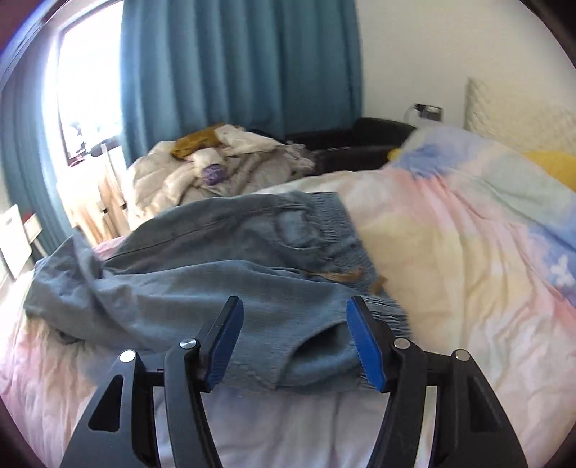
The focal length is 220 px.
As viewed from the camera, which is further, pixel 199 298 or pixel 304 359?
pixel 199 298

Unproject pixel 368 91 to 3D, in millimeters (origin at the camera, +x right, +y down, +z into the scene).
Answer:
(563, -1127, 1307)

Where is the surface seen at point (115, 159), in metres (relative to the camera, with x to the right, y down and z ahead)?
(-1.152, -0.536, 1.013)

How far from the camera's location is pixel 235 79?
1075 mm

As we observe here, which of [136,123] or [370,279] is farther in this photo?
[136,123]

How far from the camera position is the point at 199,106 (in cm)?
107.3

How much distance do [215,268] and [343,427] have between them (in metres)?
0.230

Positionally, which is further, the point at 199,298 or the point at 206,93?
the point at 206,93

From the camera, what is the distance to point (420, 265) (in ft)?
1.079

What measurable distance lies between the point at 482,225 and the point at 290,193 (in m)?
0.439

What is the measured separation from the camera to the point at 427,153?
61.3 cm

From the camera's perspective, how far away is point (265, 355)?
18.2 cm

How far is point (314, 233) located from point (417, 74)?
1.269 metres

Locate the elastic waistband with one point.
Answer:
[381,313]

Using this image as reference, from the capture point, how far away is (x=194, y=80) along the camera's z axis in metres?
0.963

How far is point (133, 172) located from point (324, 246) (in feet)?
3.456

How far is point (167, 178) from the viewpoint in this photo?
0.890 metres

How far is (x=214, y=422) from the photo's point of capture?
156 mm
